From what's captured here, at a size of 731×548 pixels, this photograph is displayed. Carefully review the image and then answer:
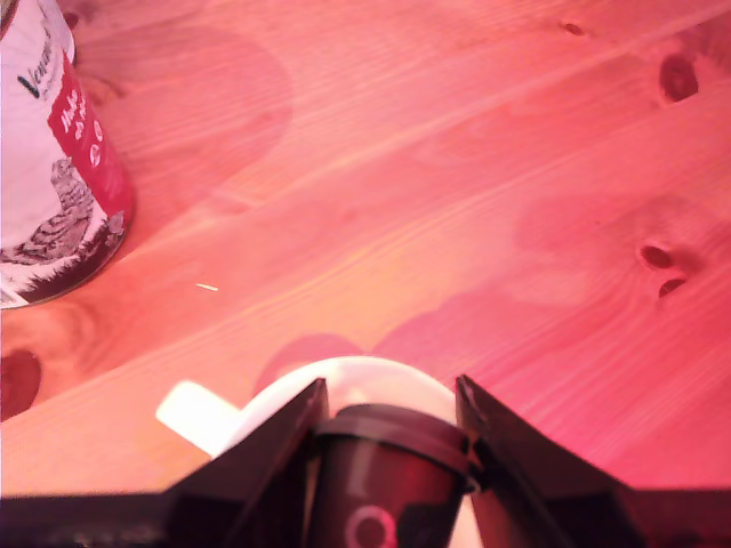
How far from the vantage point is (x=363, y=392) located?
0.488 ft

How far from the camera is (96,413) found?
208 millimetres

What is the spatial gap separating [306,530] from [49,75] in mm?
158

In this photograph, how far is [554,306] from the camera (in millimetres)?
251

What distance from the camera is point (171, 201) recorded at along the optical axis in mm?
253

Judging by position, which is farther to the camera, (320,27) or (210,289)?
(320,27)

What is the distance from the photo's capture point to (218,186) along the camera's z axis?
25.9cm

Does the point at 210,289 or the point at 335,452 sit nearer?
the point at 335,452

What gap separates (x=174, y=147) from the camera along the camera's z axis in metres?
0.266

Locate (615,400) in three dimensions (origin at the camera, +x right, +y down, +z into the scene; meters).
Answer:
(0.111, 0.055, 0.234)

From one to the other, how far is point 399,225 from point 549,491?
0.640ft

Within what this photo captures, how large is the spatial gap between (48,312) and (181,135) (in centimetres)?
10.8

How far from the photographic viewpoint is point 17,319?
0.220 m

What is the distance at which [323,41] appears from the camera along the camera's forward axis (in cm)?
31.0

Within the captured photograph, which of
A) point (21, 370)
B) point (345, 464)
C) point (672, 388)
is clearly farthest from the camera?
point (672, 388)

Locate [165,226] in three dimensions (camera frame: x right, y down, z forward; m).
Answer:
(-0.097, -0.025, 0.246)

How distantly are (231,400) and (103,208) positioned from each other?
95 millimetres

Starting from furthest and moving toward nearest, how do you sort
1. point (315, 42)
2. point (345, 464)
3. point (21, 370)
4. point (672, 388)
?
point (315, 42), point (672, 388), point (21, 370), point (345, 464)

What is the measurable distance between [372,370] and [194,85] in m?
0.215

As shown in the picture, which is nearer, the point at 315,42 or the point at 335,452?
the point at 335,452

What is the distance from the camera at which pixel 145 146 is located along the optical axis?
265mm

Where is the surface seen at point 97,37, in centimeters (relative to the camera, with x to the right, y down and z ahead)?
(-15.3, -13.7, 29.2)

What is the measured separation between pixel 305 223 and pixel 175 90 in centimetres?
10.8
